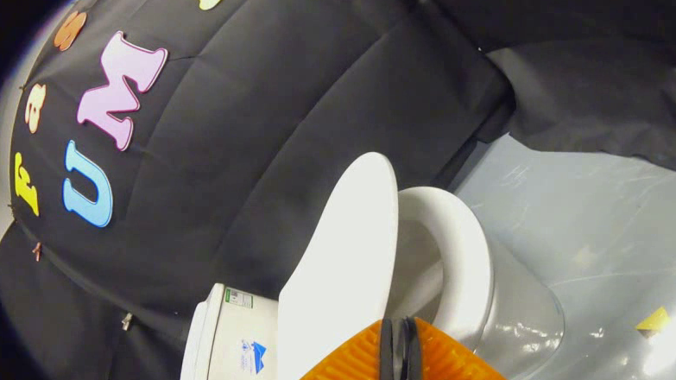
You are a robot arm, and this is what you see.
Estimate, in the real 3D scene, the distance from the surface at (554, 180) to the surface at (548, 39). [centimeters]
42.0

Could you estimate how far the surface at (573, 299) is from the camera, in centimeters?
38.7

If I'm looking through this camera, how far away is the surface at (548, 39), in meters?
0.420

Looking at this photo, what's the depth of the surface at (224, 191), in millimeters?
776

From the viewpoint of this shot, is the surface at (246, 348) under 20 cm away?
Nope

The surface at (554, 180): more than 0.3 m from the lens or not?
Yep

